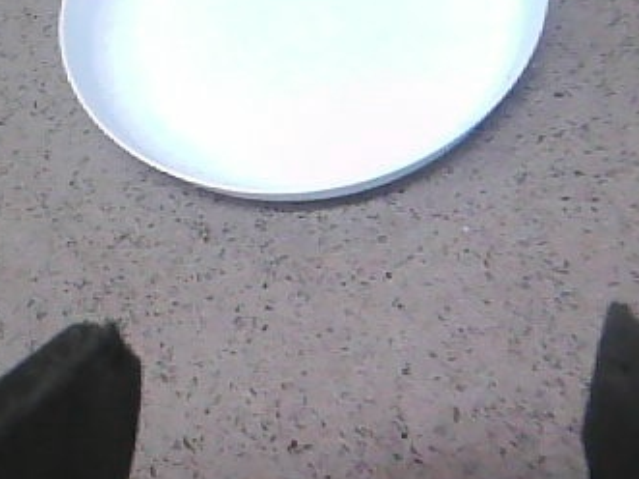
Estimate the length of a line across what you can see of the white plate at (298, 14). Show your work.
Real size ≈ 18.4 cm
Opposite edges: (62, 11), (545, 11)
Apparent size = 545 - 62 = 483 px
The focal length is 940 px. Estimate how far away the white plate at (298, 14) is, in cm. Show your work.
Depth = focal length * real size / apparent size = 940 * 18.4 / 483 = 35.8 cm
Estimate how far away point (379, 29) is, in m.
0.373
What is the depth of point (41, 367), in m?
0.098
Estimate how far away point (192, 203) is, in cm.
33.8
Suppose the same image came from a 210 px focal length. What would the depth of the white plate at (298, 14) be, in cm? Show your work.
Depth = focal length * real size / apparent size = 210 * 18.4 / 483 = 8.0 cm
